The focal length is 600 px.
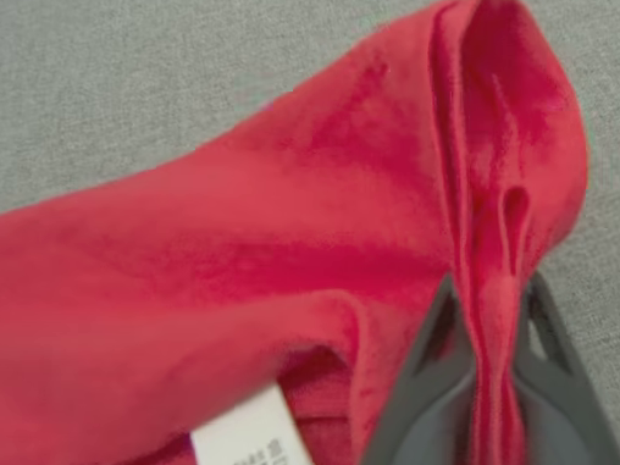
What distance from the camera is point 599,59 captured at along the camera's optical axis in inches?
7.89

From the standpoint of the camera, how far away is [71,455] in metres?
0.175

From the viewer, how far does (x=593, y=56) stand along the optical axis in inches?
7.94

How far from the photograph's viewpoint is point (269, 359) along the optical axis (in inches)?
6.07

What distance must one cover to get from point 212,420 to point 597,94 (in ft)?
0.516

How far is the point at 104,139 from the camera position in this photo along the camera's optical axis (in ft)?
0.777

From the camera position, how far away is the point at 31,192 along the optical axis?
0.231 meters

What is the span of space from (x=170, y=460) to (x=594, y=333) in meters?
0.117

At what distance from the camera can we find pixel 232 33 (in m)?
0.252

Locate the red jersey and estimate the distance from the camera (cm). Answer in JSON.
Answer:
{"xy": [175, 286], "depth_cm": 17.5}

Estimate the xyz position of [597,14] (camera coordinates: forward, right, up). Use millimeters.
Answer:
(213, 108, 85)

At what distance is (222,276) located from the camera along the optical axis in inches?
6.67

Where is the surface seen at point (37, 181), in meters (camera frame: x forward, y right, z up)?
(0.234, -0.090, 0.017)

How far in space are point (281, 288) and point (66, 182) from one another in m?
0.104
